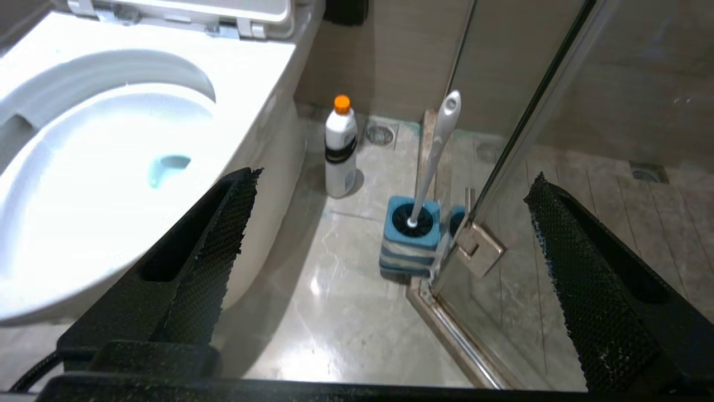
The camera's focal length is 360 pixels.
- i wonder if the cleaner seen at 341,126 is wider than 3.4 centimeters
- yes
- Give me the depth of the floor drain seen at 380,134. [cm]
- 103.8 centimeters
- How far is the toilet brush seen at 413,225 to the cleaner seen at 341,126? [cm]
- 24.4 centimeters
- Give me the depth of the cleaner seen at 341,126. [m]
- 0.721 meters
